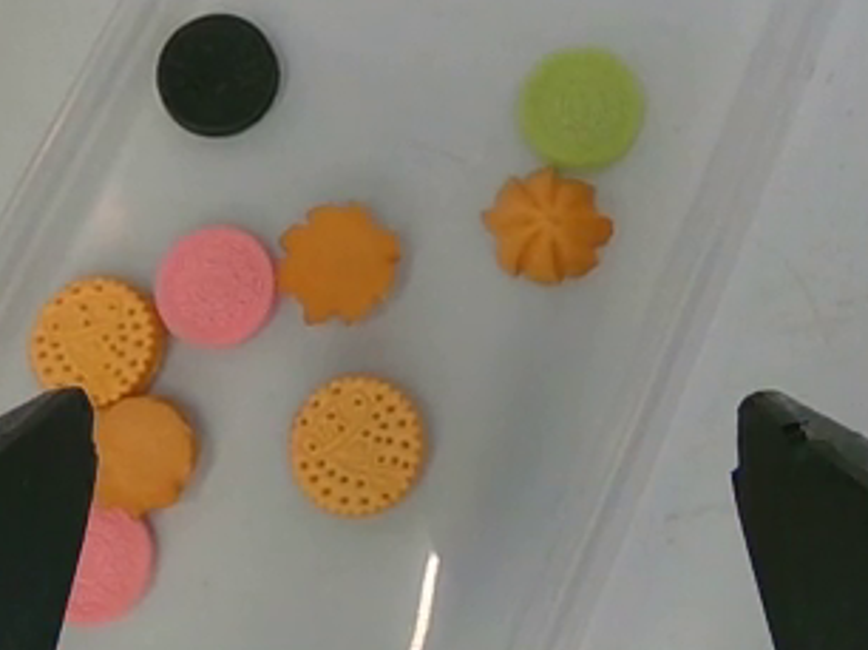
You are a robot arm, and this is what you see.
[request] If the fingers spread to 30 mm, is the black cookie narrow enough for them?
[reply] no
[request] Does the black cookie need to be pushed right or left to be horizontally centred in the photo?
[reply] right
